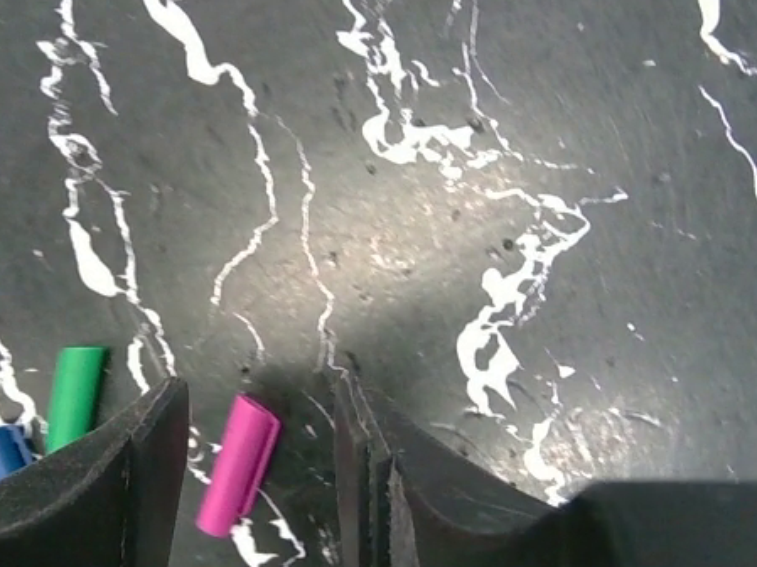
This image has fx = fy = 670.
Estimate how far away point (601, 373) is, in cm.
19.1
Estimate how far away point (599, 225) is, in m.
0.190
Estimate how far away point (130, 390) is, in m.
0.209
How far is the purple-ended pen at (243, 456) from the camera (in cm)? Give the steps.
Actual size ≈ 4.1 cm
Edge pixels: (218, 535), (260, 405)
Size in pixels = √((260 − 218)² + (535 − 405)²) = 137 px
Depth = focal length × actual size / size in pixels = 670 × 4.1 / 137 = 20.1 cm
